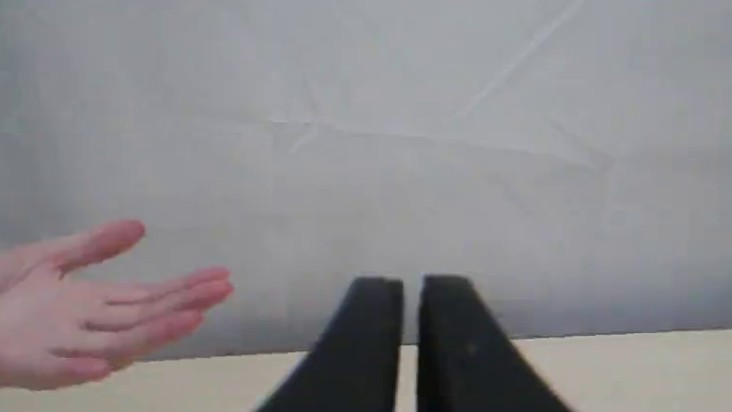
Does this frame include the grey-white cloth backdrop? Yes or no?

Yes.

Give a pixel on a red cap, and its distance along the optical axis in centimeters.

I can't spot any red cap.

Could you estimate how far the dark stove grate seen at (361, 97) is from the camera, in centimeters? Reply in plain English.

This image doesn't seem to have a dark stove grate in it.

